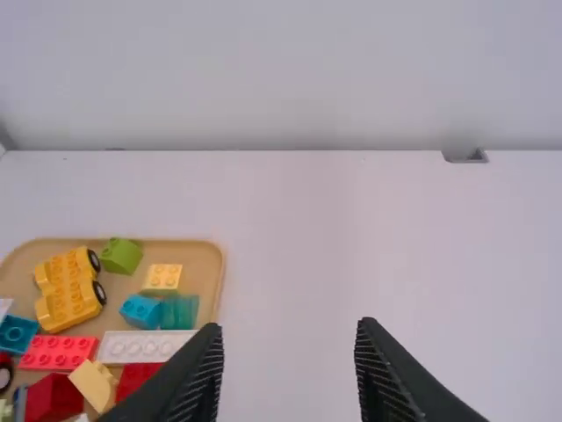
Query: A point further along the ray from the red studded block at (58, 353) past the small yellow block at (162, 279) lies on which side of the small yellow block at (162, 279), right or left?
(A) right
(B) left
Result: A
Query: If this photo were printed as a transparency, would the small yellow block at (162, 279) appear on the left or right when viewed face-up?
(A) right
(B) left
Result: B
Query: Suppose a robot must pull the long white block at (146, 348), not push it, so it ends up further off-centre in the image. Which side of the long white block at (146, 348) should the gripper hold, right or left?
(A) left
(B) right
Result: A
Query: In Hebrew reading order, which of the red studded block at (58, 353) or the long white block at (146, 348) would be read first?
(A) the long white block
(B) the red studded block
Result: A
Query: Pushing the pale yellow block at (95, 384) from its right side in the image, would it travel toward the middle or the edge of the photo?
(A) the edge
(B) the middle
Result: A
